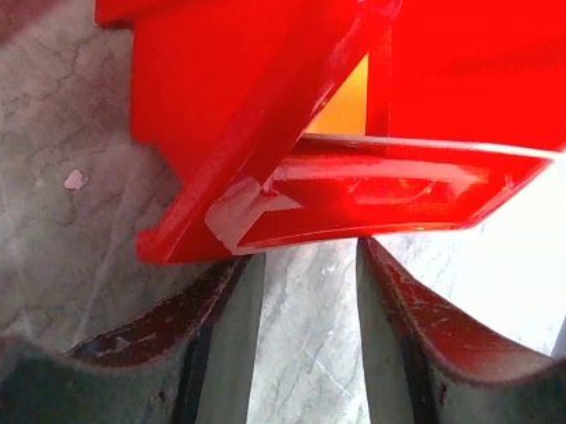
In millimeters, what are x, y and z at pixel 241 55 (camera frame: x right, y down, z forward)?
(-7, -26, 89)

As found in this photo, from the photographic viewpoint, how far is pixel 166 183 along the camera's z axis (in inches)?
5.35

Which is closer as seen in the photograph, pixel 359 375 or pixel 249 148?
pixel 249 148

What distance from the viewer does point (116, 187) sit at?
0.127m

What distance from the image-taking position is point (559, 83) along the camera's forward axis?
0.146 m

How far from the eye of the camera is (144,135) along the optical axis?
12.0 cm

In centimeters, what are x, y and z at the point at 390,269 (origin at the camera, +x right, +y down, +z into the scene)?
(2.5, 1.3, 12.5)

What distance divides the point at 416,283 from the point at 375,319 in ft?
0.041

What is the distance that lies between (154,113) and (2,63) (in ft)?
0.101

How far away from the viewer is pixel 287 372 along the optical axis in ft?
0.553

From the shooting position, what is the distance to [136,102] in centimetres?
12.1

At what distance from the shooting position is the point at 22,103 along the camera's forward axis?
0.367 feet

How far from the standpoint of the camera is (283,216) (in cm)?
11.4

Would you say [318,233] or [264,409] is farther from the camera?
[264,409]

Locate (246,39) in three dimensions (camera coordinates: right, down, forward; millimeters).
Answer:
(-6, -28, 87)

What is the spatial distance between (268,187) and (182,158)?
0.88 inches

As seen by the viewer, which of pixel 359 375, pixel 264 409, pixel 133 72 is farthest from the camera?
pixel 359 375

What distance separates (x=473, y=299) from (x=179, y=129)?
6.5 cm

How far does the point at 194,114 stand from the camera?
0.338 ft

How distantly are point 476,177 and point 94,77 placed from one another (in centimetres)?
10.5

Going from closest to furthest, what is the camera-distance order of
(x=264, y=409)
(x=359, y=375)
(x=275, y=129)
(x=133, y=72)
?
(x=275, y=129) < (x=133, y=72) < (x=264, y=409) < (x=359, y=375)

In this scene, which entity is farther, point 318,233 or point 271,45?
point 318,233
